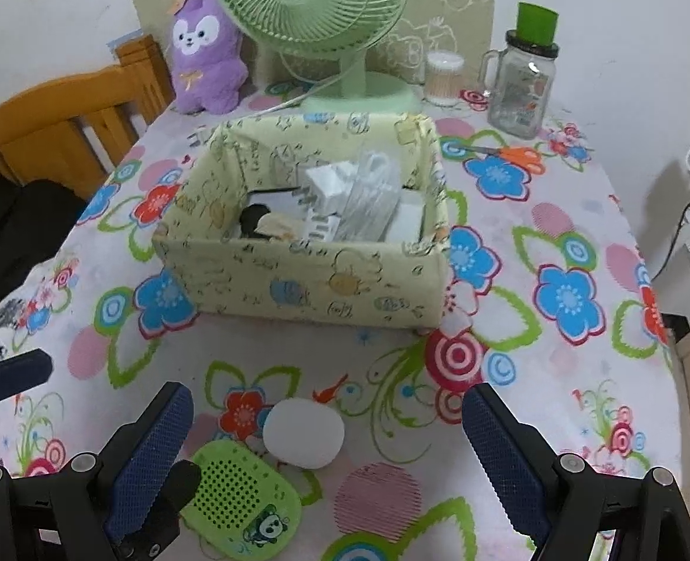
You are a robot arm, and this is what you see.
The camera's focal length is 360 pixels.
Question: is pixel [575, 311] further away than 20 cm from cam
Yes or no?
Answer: yes

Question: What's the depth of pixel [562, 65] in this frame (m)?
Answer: That's 0.443 m.

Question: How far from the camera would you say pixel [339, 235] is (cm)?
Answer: Roughly 26.6 cm from the viewpoint.

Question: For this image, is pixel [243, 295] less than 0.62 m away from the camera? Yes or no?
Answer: yes

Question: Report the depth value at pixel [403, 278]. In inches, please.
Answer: Maybe 8.7 in.

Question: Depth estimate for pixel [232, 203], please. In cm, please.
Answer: Estimated at 32.5 cm.

